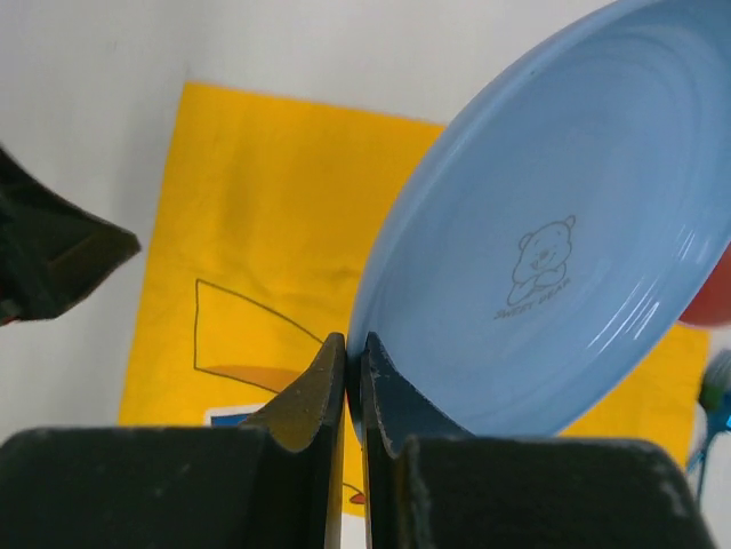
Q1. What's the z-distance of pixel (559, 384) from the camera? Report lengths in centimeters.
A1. 21.7 cm

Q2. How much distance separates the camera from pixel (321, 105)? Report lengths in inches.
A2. 17.4 in

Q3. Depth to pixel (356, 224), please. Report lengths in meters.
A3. 0.438 m

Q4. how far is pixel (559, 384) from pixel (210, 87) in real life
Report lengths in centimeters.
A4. 42.6 cm

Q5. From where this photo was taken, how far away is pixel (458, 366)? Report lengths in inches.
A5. 7.5 in

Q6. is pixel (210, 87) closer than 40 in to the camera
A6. yes

